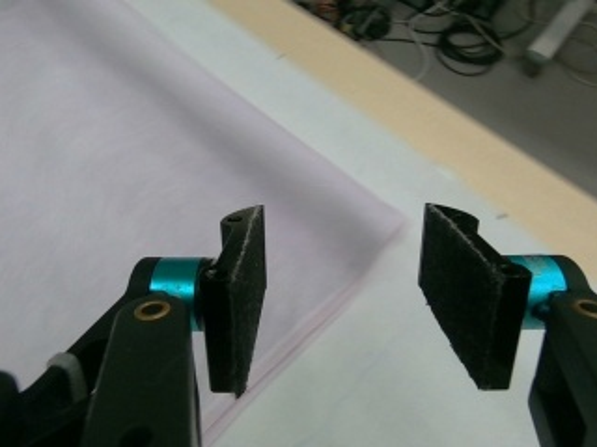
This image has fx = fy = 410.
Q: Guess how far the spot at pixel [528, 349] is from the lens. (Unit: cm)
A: 20.9
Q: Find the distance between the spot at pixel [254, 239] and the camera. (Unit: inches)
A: 3.7
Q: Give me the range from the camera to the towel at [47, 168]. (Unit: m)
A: 0.249
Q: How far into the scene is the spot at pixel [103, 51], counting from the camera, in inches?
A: 12.1
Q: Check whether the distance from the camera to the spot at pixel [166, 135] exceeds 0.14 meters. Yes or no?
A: Yes.
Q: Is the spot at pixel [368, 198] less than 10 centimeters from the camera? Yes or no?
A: No.
